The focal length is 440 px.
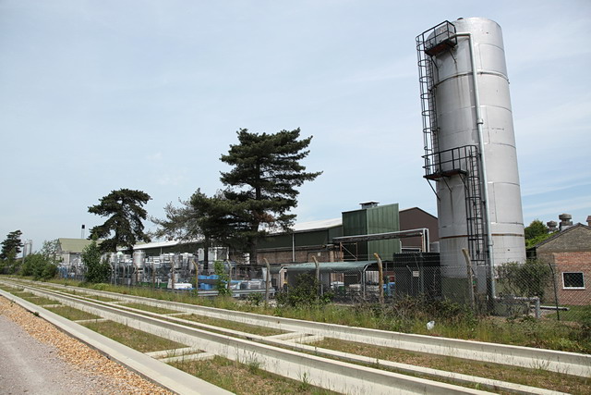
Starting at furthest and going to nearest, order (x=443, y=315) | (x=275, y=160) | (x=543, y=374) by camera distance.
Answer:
1. (x=275, y=160)
2. (x=443, y=315)
3. (x=543, y=374)

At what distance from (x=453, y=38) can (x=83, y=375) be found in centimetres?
1923

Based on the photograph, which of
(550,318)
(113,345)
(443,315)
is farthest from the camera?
(550,318)

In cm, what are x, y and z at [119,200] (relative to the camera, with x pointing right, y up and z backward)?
(-2573, -41, -6400)

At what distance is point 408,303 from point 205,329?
239 inches

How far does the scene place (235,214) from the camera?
35.0 meters

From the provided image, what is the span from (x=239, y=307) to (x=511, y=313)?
9565mm

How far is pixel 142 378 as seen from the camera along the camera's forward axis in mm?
7453

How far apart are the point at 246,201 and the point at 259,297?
17651 mm

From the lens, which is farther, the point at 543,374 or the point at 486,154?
the point at 486,154

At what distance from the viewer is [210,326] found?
13.1 meters

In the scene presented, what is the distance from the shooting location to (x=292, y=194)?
123 ft

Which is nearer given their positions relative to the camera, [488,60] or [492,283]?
[492,283]

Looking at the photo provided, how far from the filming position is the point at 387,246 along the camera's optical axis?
4356 centimetres

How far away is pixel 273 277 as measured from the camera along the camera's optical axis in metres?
31.1

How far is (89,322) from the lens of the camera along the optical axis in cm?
1495

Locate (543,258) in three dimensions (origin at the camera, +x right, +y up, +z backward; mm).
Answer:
(15901, -3909, -28062)

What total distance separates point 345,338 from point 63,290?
28.7 m

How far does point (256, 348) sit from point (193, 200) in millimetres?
26308

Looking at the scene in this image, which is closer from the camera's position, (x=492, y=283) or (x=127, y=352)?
(x=127, y=352)

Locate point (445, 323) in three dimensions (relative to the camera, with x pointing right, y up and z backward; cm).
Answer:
(407, -340, -1186)

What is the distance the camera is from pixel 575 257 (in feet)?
90.4

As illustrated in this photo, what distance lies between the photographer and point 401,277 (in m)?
21.2
